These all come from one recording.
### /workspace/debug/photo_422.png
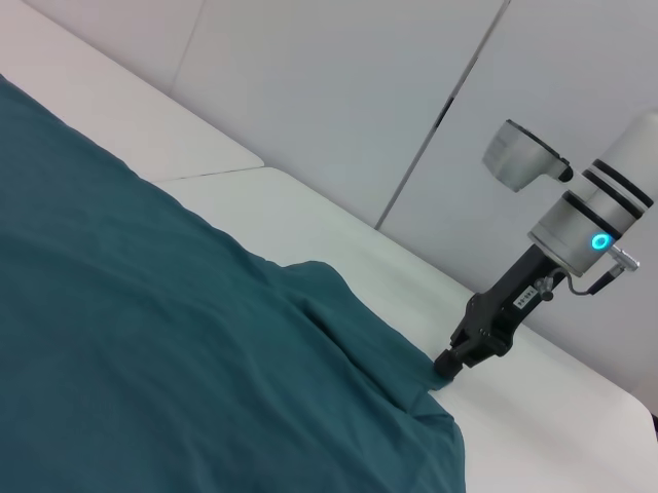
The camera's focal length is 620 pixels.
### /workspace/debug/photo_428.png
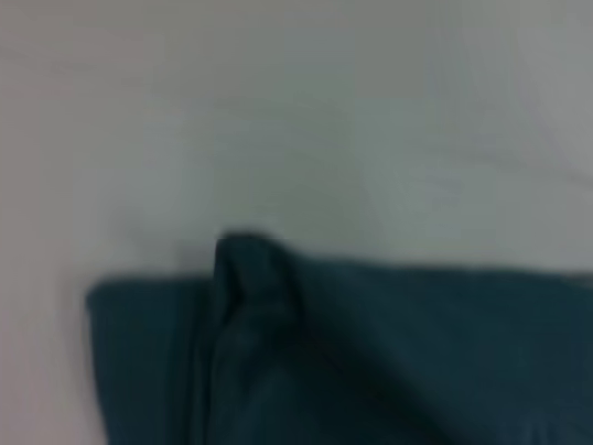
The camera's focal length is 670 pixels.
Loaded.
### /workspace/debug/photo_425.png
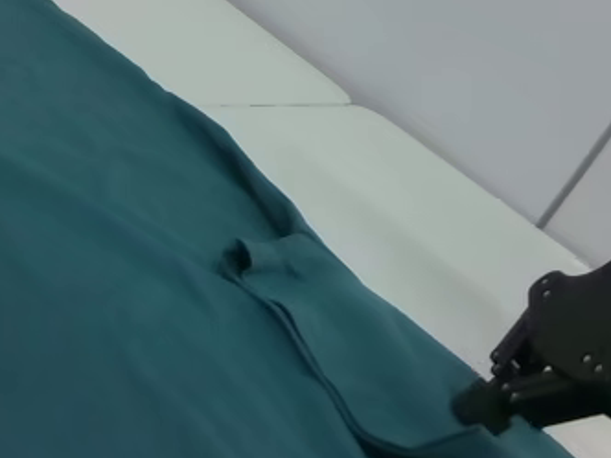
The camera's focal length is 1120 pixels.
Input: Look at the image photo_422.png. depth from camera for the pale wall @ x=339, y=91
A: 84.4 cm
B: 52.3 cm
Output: A
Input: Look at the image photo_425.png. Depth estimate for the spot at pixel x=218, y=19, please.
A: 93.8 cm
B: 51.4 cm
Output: A
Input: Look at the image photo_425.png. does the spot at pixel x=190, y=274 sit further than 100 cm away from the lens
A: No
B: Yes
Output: A
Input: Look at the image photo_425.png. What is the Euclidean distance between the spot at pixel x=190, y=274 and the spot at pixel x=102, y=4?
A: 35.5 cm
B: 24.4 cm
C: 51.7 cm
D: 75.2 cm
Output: A
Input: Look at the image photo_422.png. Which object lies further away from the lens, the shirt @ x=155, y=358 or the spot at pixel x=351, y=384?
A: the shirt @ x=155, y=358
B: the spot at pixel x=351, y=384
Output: B
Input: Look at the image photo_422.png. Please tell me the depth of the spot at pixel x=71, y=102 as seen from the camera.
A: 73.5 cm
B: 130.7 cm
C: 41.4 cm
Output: A
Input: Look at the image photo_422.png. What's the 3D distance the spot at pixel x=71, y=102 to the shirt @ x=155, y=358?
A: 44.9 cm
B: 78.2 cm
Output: A
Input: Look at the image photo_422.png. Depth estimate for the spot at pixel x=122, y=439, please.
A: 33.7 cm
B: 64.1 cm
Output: A
